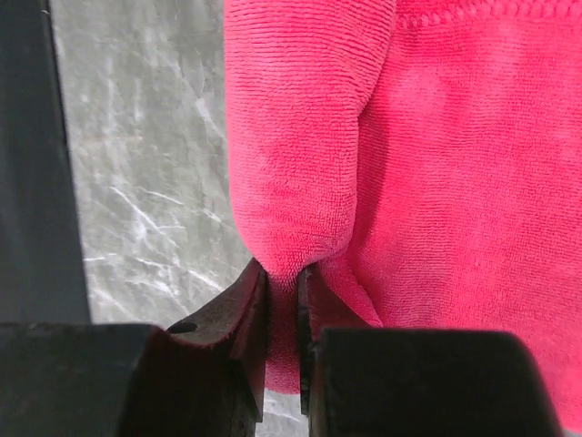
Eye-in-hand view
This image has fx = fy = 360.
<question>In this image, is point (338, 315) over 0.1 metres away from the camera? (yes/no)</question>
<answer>no</answer>
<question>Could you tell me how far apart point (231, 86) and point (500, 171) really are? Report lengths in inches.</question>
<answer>3.8 inches</answer>
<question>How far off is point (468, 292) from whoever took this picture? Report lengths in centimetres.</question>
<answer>13.7 centimetres</answer>
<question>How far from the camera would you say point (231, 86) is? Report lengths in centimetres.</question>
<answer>11.9 centimetres</answer>
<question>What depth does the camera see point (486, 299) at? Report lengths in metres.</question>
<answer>0.136 metres</answer>
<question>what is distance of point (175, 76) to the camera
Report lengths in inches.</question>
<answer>6.6 inches</answer>
